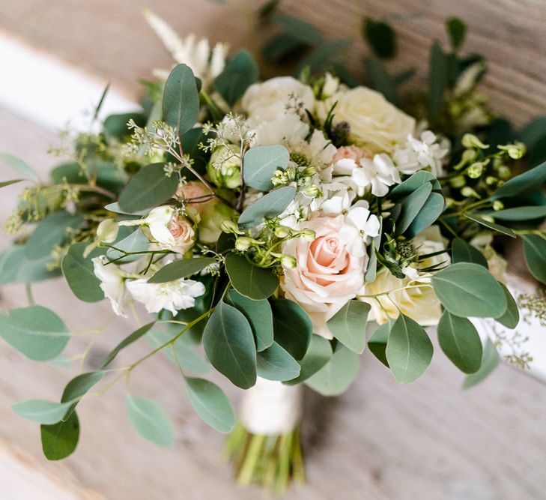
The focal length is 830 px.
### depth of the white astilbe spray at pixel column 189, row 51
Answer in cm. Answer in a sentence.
The distance from the camera to the white astilbe spray at pixel column 189, row 51 is 63.6 cm.

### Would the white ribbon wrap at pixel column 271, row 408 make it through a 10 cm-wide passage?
yep

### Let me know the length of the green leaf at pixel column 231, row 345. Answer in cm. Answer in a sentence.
At its longest, the green leaf at pixel column 231, row 345 measures roughly 5.4 cm.

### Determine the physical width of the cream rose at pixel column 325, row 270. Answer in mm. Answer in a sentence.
To fit around the cream rose at pixel column 325, row 270, the fingers should spread 50 mm.

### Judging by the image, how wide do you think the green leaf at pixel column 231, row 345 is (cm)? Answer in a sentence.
The green leaf at pixel column 231, row 345 has a width of 3.0 cm.

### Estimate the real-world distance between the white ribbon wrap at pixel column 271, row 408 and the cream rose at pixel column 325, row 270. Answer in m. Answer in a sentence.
The cream rose at pixel column 325, row 270 lies at a distance from the white ribbon wrap at pixel column 271, row 408 of about 0.237 m.

